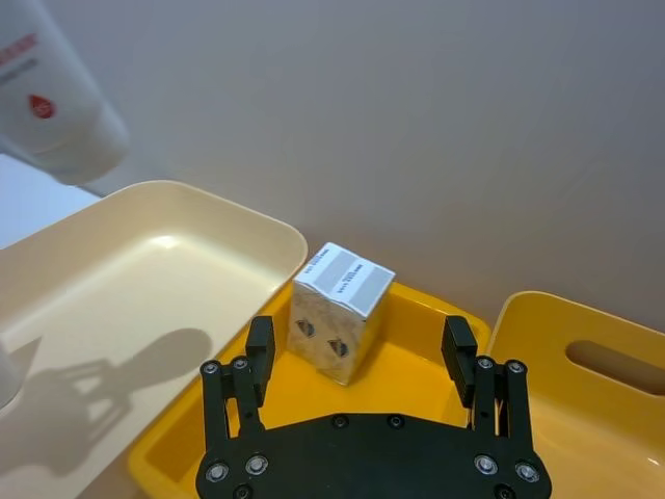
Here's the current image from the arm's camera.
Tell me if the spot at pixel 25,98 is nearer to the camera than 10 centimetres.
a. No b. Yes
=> a. No
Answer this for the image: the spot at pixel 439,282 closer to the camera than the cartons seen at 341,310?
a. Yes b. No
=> b. No
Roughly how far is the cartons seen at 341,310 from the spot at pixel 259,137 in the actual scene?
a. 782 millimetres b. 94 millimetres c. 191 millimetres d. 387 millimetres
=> c. 191 millimetres
